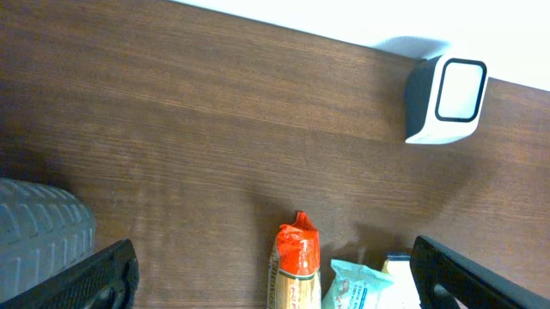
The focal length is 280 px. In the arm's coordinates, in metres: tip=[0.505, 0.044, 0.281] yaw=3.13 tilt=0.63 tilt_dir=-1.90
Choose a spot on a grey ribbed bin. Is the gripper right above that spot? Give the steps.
Grey ribbed bin: at (46, 220)
Where the gripper would land: (227, 208)
Offset right in the picture ≈ -0.155 m
Offset up in the picture ≈ -0.003 m
Picture right, in the arm's axes = (cos(yaw), sin(yaw)) = (cos(3.13), sin(3.13)) = (-1.000, 0.012)
Picture up, in the arm's axes = (-sin(yaw), cos(yaw)) = (-0.012, -1.000)
Move = offset right × picture right + offset up × picture up = -0.155 × (-1.000, 0.012) + (-0.003) × (-0.012, -1.000) = (0.155, 0.001) m
New position = tip + move = (0.505, 0.044) + (0.155, 0.001) = (0.660, 0.045) m
Length of the move = √(0.155² + 0.001²) = 0.155 m
Lined up (within 0.02 m)? 0.155 ≥ 0.02, so no
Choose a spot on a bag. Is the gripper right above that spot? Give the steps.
Bag: at (295, 260)
Where the gripper would land: (227, 208)
Offset right in the picture ≈ 0.079 m
Offset up in the picture ≈ -0.058 m
Picture right, in the arm's axes = (cos(yaw), sin(yaw)) = (cos(3.13), sin(3.13)) = (-1.000, 0.012)
Picture up, in the arm's axes = (-sin(yaw), cos(yaw)) = (-0.012, -1.000)
Move = offset right × picture right + offset up × picture up = 0.079 × (-1.000, 0.012) + (-0.058) × (-0.012, -1.000) = (-0.078, 0.059) m
New position = tip + move = (0.505, 0.044) + (-0.078, 0.059) = (0.427, 0.103) m
Length of the move = √((-0.078)² + 0.059²) = 0.098 m
Lined up (within 0.02 m)? 0.098 ≥ 0.02, so no
